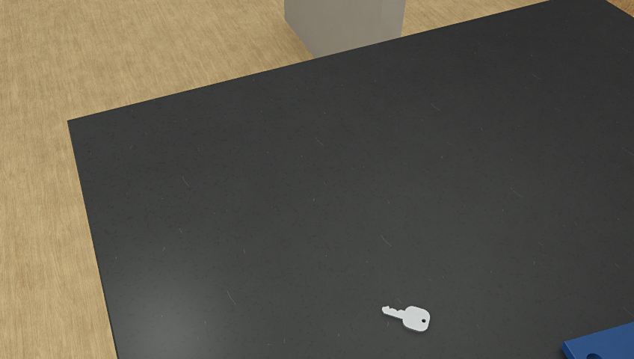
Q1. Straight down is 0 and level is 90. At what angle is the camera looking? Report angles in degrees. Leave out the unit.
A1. 44

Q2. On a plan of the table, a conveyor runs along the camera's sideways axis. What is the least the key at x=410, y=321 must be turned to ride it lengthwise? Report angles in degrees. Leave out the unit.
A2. 20

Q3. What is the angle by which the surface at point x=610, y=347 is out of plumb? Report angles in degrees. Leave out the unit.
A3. 90

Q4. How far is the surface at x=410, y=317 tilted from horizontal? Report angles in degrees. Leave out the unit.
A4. 0

